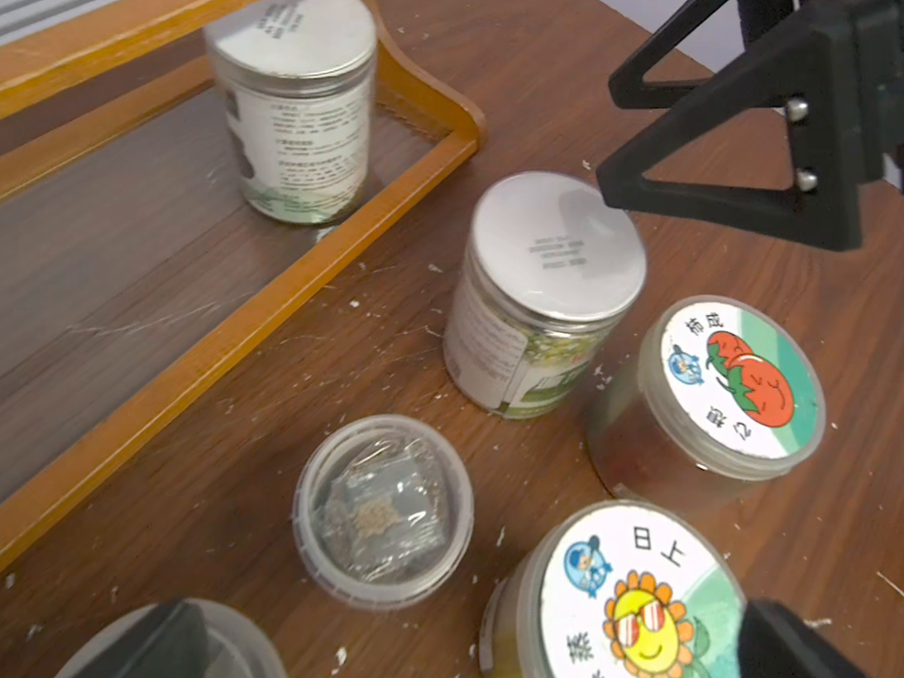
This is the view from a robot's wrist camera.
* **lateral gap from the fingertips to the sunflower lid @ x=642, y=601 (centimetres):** right 6.2
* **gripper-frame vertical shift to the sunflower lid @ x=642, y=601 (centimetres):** down 8.9
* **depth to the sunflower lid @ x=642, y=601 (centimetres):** 19.5
